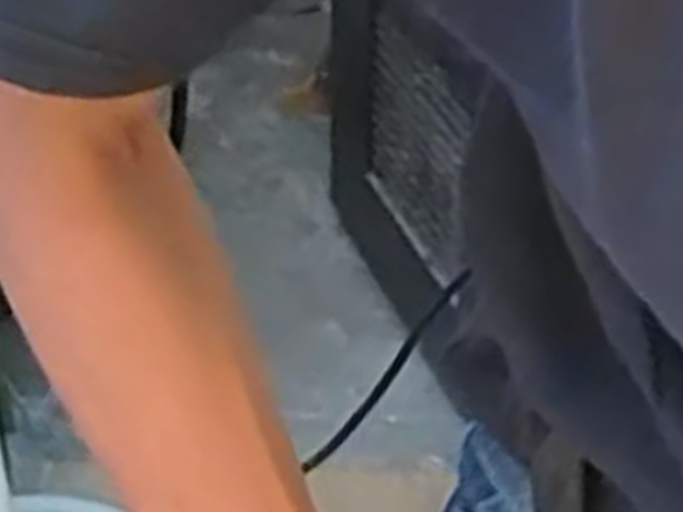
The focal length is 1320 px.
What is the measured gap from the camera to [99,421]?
0.388m

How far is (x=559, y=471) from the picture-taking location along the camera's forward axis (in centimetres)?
38.7

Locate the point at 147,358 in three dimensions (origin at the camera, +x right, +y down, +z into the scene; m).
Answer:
(-0.057, 0.030, 0.388)

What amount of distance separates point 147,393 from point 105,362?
0.62 inches

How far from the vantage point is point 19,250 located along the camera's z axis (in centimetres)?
39.5

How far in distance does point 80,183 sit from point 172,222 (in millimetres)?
30

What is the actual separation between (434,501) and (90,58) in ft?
5.129

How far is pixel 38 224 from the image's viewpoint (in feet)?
1.298

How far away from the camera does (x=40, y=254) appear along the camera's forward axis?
394mm

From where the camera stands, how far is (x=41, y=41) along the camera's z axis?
1.066 feet

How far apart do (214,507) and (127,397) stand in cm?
4.3

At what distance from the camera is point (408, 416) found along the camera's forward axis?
1.859 meters

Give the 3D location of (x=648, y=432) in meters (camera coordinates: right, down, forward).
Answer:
(0.080, 0.047, 0.364)

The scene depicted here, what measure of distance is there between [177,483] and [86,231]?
0.081 m

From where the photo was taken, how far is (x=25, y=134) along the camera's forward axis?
40.5cm

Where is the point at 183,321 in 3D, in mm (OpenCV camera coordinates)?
(-48, 19, 395)

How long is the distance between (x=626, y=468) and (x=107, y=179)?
0.555ft

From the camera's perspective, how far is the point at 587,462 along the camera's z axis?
1.227 ft
